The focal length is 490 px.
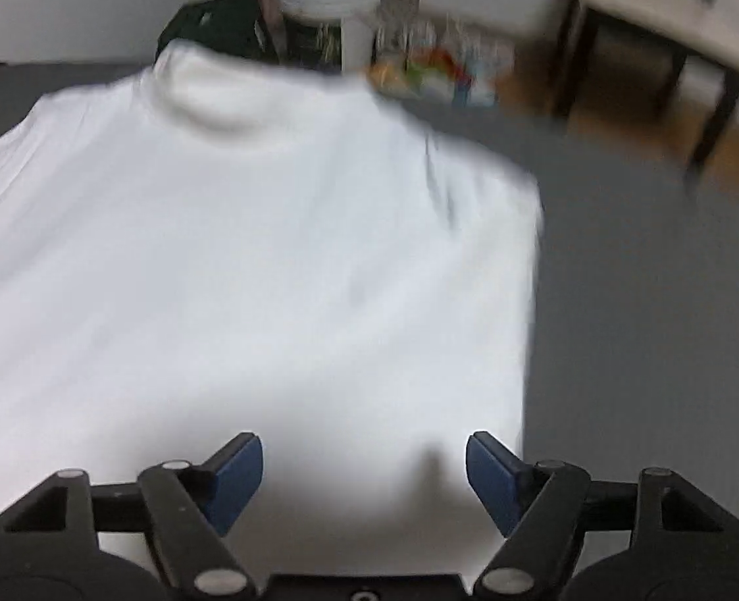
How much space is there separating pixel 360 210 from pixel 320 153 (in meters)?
0.056

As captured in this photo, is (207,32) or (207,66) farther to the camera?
(207,32)

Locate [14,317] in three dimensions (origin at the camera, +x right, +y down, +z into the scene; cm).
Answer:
(-20.6, 0.7, 23.1)

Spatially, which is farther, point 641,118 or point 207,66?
point 641,118

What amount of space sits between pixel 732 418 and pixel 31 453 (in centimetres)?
37.1

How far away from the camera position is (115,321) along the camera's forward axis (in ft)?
0.769

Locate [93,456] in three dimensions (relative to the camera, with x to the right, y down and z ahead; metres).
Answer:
(-0.129, 0.071, 0.194)

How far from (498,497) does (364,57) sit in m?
1.171

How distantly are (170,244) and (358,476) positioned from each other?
165 millimetres

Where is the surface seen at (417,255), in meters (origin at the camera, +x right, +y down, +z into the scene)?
(0.025, -0.024, 0.256)

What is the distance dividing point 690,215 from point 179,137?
1.194 feet

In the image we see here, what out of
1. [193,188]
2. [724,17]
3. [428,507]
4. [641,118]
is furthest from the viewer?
[641,118]

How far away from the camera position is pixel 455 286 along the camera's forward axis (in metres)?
0.244

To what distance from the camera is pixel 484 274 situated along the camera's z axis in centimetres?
24.8

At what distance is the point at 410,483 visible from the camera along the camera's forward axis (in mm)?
192

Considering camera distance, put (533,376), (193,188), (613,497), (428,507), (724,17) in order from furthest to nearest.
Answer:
1. (724,17)
2. (193,188)
3. (533,376)
4. (428,507)
5. (613,497)

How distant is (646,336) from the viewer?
0.241 m

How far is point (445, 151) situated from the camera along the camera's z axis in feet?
0.977

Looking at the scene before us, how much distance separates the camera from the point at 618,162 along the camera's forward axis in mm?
319

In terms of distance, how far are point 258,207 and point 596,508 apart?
0.242 metres

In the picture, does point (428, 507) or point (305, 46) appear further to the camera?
point (305, 46)

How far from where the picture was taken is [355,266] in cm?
25.2

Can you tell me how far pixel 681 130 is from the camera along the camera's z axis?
1120mm
